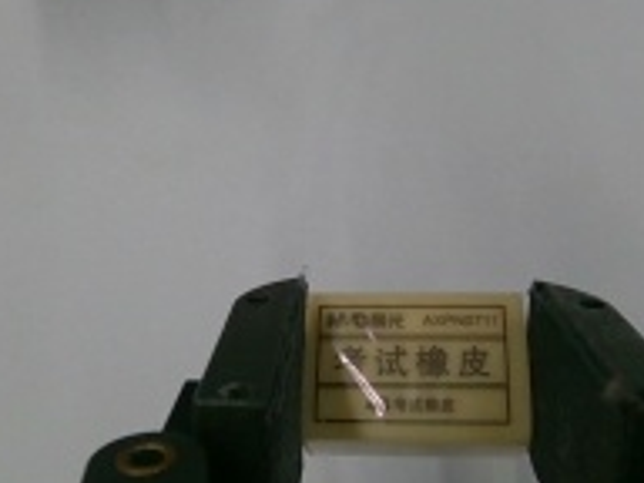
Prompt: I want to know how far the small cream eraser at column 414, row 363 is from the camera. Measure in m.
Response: Depth: 0.085 m.

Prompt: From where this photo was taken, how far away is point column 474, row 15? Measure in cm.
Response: The depth is 22.2 cm.

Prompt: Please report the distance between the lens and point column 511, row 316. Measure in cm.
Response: Depth: 8.7 cm.

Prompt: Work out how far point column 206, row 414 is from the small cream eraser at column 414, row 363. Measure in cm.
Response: roughly 2.8 cm

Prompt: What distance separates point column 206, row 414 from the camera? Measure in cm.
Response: Depth: 6.8 cm.

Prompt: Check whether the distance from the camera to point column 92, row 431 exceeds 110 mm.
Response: yes

